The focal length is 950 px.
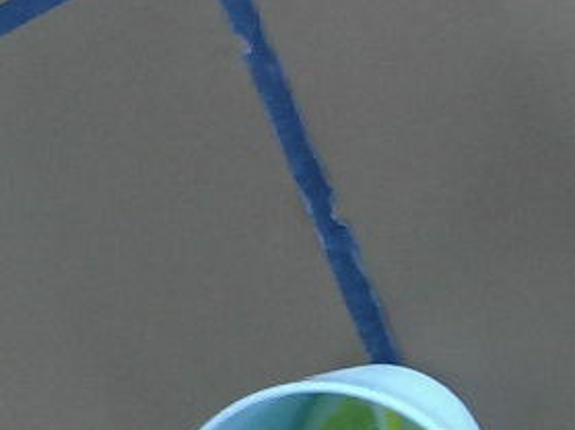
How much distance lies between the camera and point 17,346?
308mm

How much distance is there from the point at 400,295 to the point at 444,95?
0.059 meters

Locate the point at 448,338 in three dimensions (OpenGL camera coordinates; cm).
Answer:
(4.6, -3.5, -27.5)

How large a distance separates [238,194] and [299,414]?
68 millimetres

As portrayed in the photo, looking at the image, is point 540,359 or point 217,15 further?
point 217,15

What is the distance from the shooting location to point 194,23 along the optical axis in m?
0.291

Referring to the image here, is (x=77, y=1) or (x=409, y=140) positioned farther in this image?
(x=77, y=1)

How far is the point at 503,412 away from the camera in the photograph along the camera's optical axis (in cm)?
27.2

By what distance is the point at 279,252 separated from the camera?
0.939 feet

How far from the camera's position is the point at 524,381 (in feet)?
0.887

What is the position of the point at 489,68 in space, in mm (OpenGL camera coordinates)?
(58, 42, -271)

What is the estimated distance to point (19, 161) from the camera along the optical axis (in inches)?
12.07

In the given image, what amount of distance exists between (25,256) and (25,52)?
6.6 cm

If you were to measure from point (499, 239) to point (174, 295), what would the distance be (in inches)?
3.90

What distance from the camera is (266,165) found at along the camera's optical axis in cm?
28.7

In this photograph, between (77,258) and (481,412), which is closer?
(481,412)

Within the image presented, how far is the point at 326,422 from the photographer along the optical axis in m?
0.267

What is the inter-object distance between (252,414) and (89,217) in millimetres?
106

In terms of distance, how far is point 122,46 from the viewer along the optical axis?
29.7cm

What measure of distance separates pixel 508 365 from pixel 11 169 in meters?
0.165

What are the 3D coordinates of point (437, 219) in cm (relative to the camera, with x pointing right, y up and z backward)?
(4.3, -0.1, -27.5)
